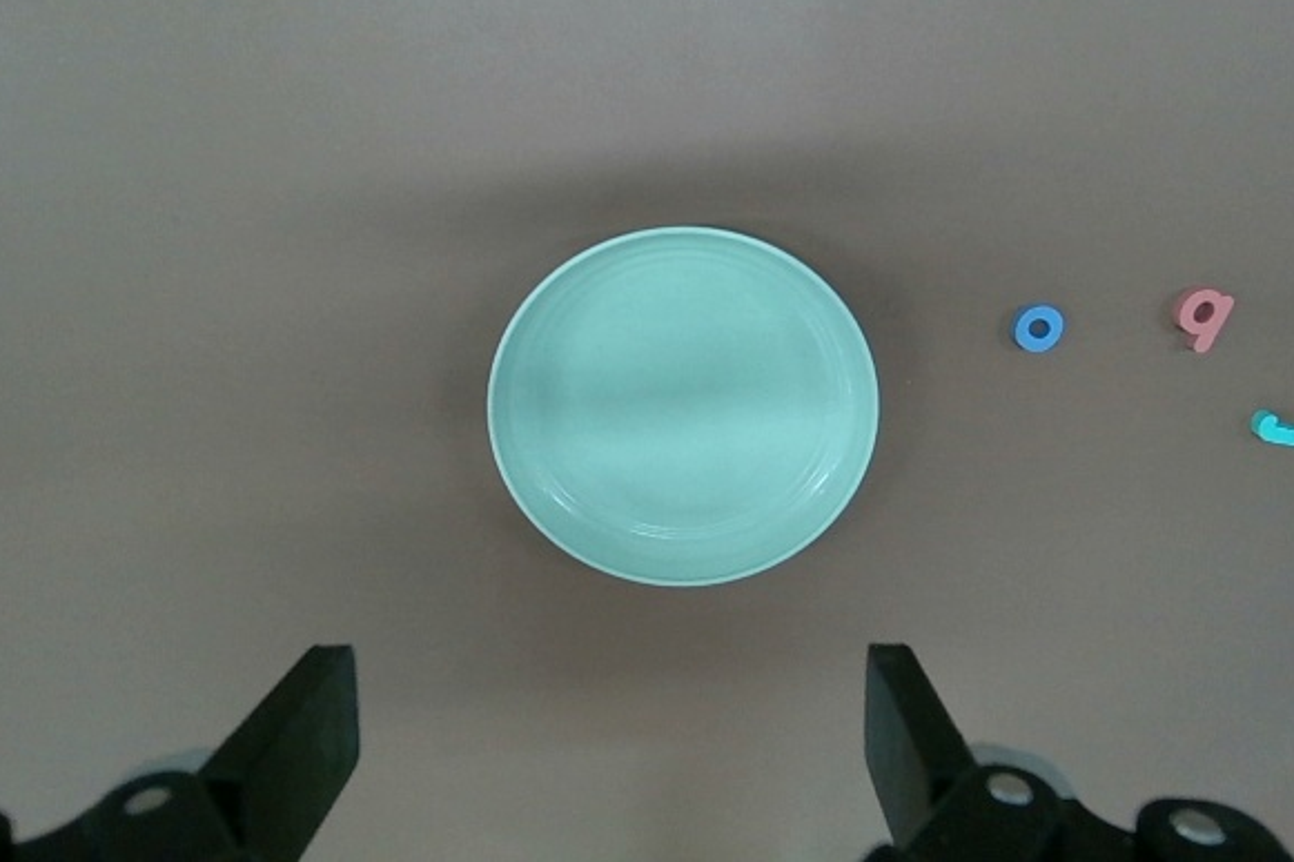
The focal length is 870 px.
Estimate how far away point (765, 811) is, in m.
0.549
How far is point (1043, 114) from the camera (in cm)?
41.7
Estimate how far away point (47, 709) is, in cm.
51.7
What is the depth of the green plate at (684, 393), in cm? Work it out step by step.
Actual span ≈ 19.5 cm
Edges: (488, 406), (876, 406)
Apparent span = 876 − 488 = 388 px
Distance from the camera = focal length × actual span / apparent span = 870 × 19.5 / 388 = 43.7 cm
